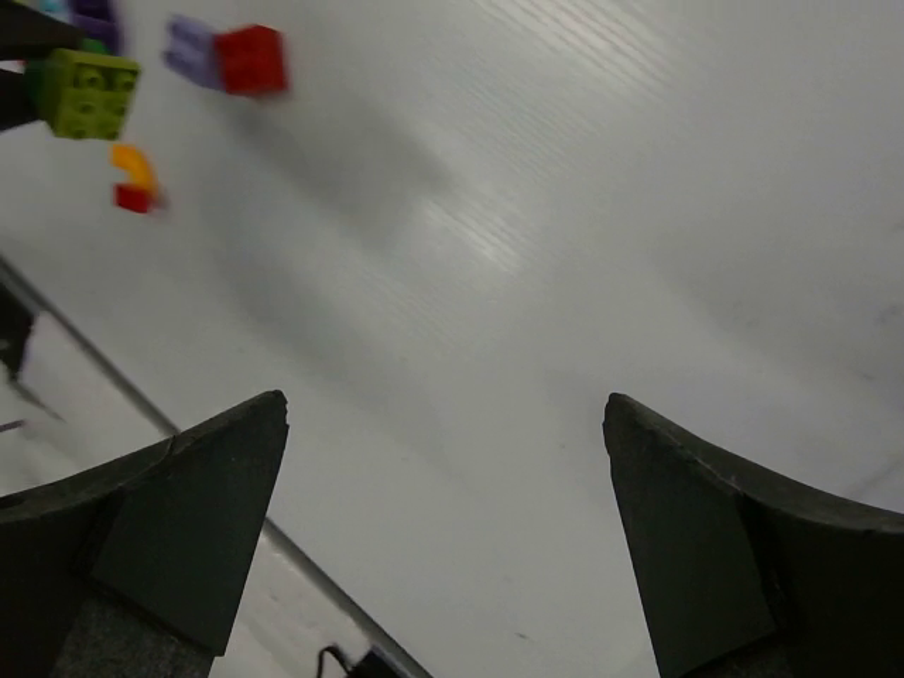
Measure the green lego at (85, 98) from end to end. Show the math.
True size ≈ 4.2 cm
Endpoints: (77, 137), (95, 52)
Apparent size = sqrt((95 - 77)^2 + (137 - 52)^2) = 87 px
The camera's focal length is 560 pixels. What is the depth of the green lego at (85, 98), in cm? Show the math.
Depth = focal length * true size / apparent size = 560 * 4.2 / 87 = 27.0 cm
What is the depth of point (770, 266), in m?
0.241
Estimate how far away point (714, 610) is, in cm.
8.4
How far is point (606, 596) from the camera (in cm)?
32.1
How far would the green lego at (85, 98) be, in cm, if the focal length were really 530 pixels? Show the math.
Depth = focal length * true size / apparent size = 530 * 4.2 / 87 = 25.6 cm
